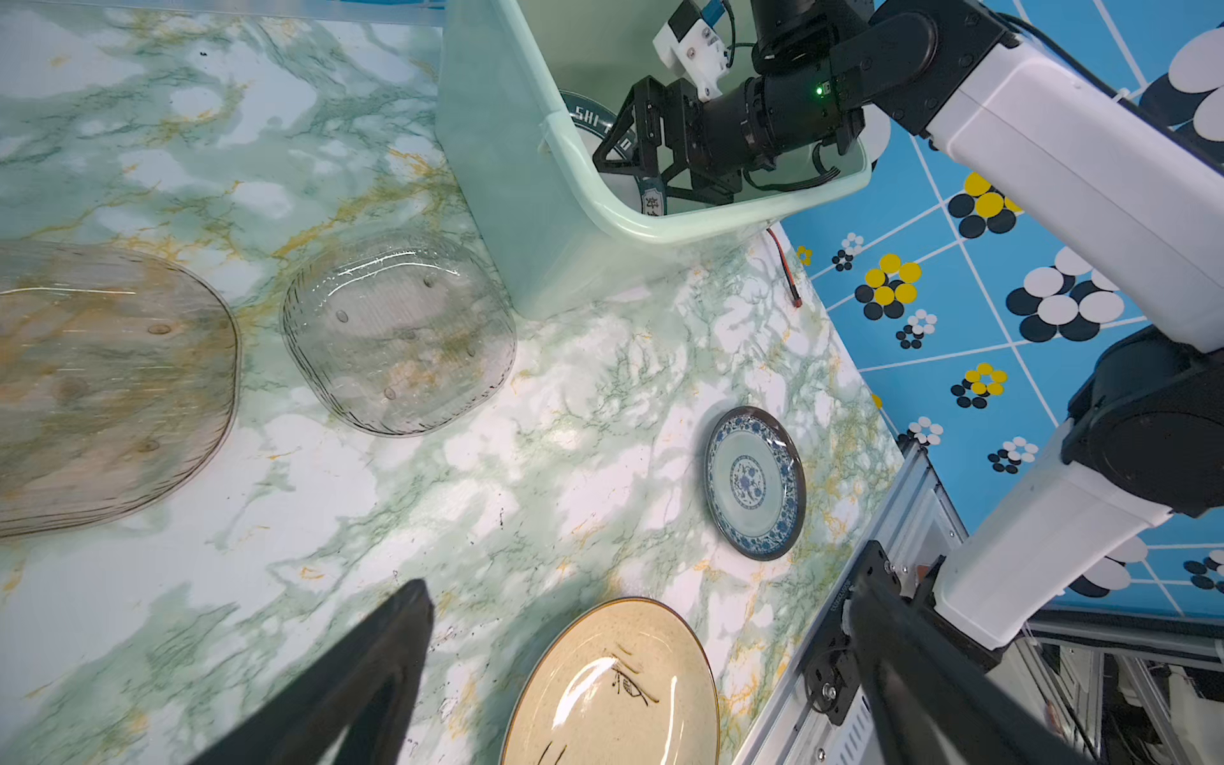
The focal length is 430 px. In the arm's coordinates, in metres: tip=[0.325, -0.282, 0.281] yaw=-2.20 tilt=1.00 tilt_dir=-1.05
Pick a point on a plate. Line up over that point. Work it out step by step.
Plate: pixel (618, 699)
Spot straight below the gripper: (429, 572)
Gap right in the picture: about 0.154 m
Gap up in the picture: about -0.088 m
Picture right, in the arm's axes = (cos(yaw), sin(yaw)) = (cos(-2.20), sin(-2.20)) = (-0.589, -0.808)
Picture up, in the arm's axes = (-sin(yaw), cos(yaw)) = (0.808, -0.589)
Move = gap right * picture right + gap up * picture up = 0.154 * (-0.589, -0.808) + (-0.088) * (0.808, -0.589) = (-0.162, -0.073) m
Target = tip + move = (0.325, -0.282) + (-0.162, -0.073) = (0.163, -0.355) m
Distance to move = sqrt((-0.162)^2 + (-0.073)^2) = 0.178 m
Lined up to begin with (within 0.02 m)? 0.178 >= 0.02, so no
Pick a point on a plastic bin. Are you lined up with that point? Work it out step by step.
Plastic bin: pixel (575, 248)
Spot straight below the gripper: (429, 572)
Gap right in the picture: about 0.034 m
Gap up in the picture: about 0.181 m
Picture right, in the arm's axes = (cos(yaw), sin(yaw)) = (cos(-2.20), sin(-2.20)) = (-0.589, -0.808)
Picture up, in the arm's axes = (-sin(yaw), cos(yaw)) = (0.808, -0.589)
Move = gap right * picture right + gap up * picture up = 0.034 * (-0.589, -0.808) + 0.181 * (0.808, -0.589) = (0.126, -0.134) m
Target = tip + move = (0.325, -0.282) + (0.126, -0.134) = (0.451, -0.416) m
Distance to move = sqrt(0.126^2 + (-0.134)^2) = 0.184 m
Lined up (within 0.02 m)? 0.184 >= 0.02, so no
